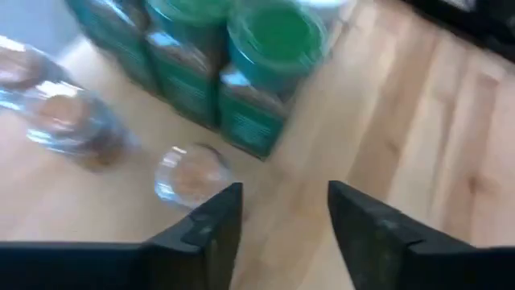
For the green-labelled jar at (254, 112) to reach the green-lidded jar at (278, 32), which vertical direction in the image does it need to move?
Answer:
up
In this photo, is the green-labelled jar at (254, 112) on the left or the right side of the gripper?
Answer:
left
